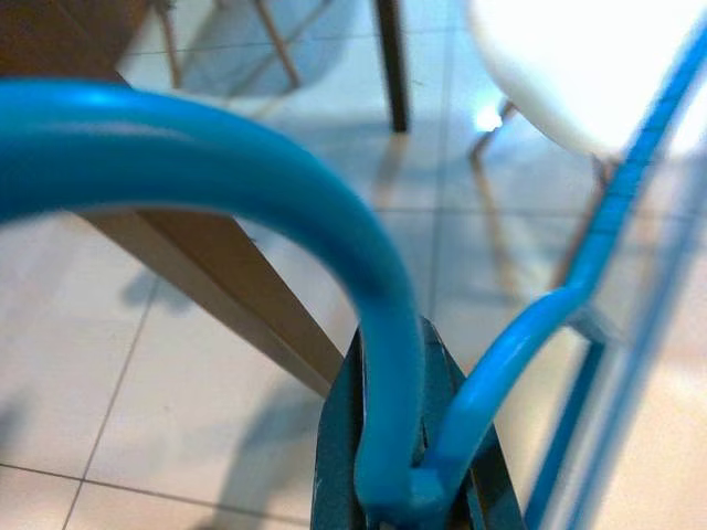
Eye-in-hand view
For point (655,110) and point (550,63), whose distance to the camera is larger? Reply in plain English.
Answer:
My answer is point (550,63).
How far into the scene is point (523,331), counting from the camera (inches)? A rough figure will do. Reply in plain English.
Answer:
3 inches from the camera.
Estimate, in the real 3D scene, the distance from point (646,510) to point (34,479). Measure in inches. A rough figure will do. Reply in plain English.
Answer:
38 inches or so.
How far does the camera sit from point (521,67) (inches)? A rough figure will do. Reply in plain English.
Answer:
About 18 inches from the camera.
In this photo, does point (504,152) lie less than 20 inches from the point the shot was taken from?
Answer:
No
